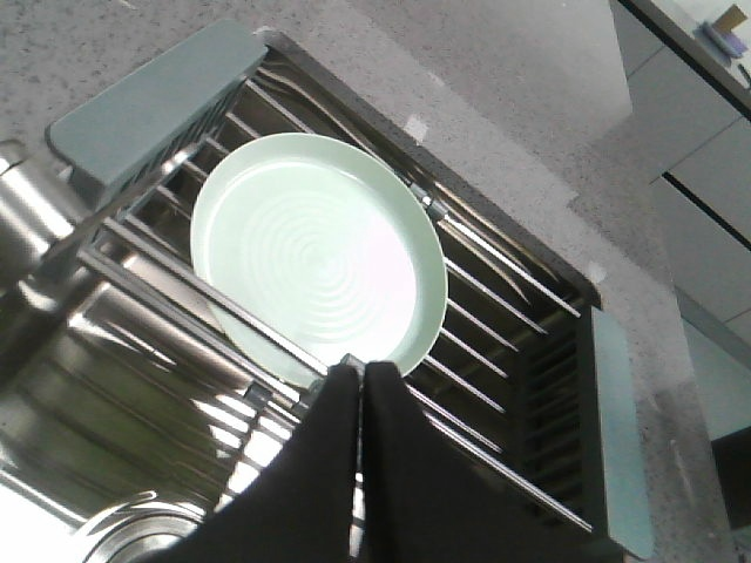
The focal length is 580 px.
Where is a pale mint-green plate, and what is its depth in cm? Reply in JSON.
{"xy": [318, 259], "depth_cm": 40.2}
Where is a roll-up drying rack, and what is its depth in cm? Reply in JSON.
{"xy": [516, 353], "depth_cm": 49.8}
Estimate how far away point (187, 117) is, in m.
0.33
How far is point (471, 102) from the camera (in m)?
0.58
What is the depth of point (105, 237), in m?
0.30
